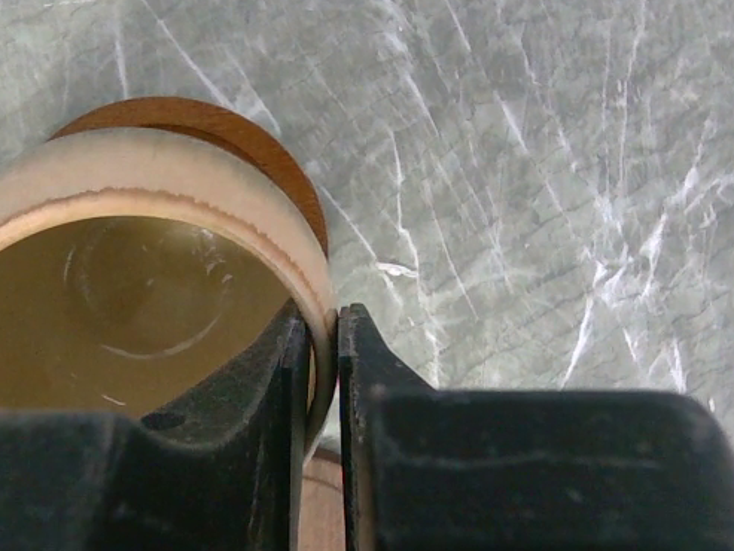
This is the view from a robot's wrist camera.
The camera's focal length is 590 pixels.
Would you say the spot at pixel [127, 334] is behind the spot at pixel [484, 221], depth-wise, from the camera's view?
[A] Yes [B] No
B
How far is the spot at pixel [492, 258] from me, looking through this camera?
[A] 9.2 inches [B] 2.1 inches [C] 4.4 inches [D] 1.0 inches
A
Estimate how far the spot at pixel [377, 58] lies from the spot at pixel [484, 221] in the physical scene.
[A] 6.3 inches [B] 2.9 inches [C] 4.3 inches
B
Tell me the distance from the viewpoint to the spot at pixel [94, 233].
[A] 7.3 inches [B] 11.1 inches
A
